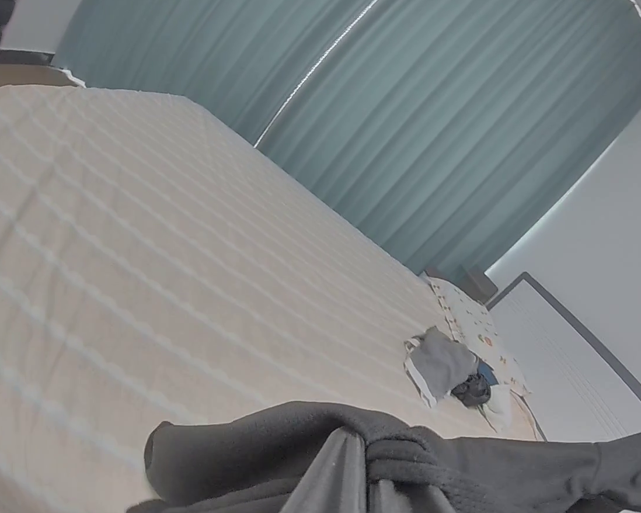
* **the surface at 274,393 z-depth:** 41.7 centimetres.
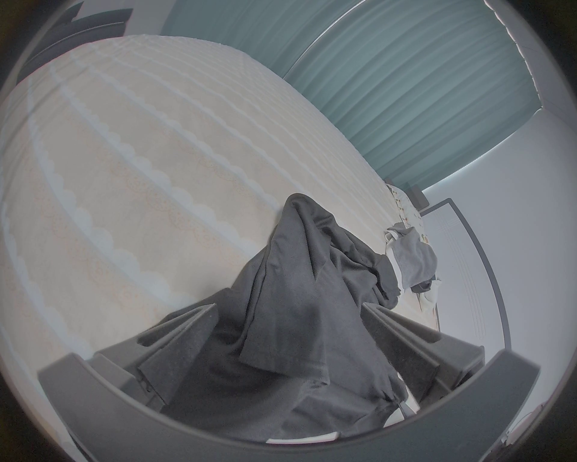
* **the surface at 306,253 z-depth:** 16.7 centimetres.
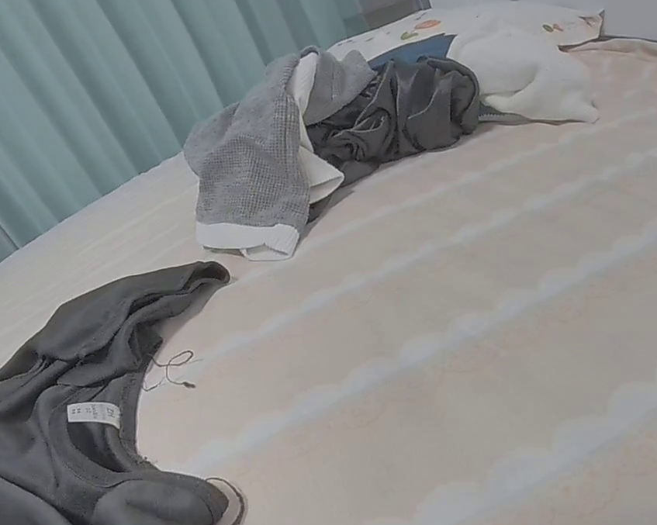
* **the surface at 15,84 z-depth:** 119.3 centimetres.
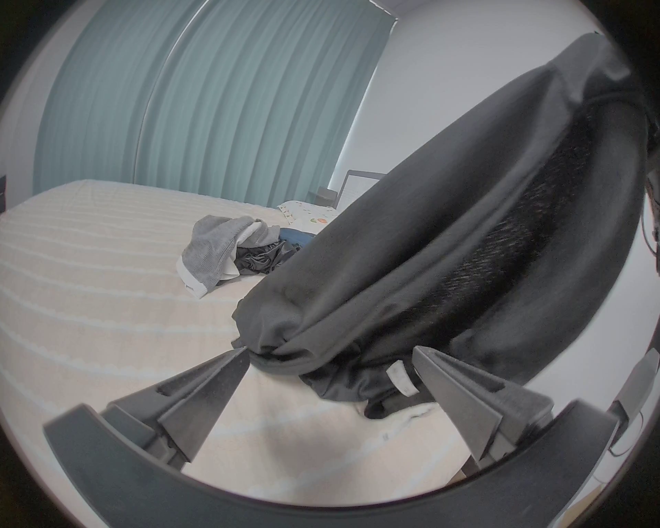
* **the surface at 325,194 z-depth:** 154.2 centimetres.
